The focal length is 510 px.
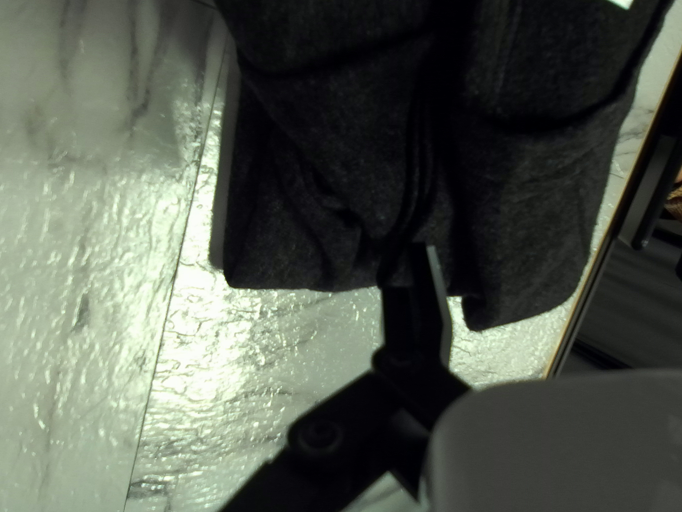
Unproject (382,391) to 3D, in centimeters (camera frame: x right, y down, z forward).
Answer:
(0.8, 2.7, 10.4)

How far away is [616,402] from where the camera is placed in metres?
0.075

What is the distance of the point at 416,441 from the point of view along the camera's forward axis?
108 mm

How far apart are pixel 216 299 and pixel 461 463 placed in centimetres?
15.4

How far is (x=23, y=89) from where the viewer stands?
0.489 feet

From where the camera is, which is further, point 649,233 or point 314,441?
point 649,233

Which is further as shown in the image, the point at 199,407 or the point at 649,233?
the point at 649,233

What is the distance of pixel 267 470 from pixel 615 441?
0.058 m

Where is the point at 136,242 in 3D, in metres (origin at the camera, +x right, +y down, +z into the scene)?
(-0.071, -0.005, 0.183)

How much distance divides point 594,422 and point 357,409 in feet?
0.147

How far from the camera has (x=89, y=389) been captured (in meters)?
0.192

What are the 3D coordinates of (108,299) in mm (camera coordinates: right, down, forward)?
(-81, 15, 184)

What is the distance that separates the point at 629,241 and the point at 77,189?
1.308 ft

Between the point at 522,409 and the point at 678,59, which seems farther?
the point at 678,59

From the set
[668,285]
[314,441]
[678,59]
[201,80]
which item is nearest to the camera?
[314,441]

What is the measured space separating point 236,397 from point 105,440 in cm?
5.4

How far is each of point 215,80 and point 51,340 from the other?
103mm

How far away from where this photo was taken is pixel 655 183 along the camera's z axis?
39.1 cm

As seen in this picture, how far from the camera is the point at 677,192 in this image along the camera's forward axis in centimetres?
102.7

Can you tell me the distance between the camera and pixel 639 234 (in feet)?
1.324

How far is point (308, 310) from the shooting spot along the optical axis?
23.9 centimetres

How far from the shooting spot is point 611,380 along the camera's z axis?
3.09 inches

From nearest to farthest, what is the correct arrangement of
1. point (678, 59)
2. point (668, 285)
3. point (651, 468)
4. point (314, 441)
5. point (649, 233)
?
1. point (651, 468)
2. point (314, 441)
3. point (678, 59)
4. point (649, 233)
5. point (668, 285)
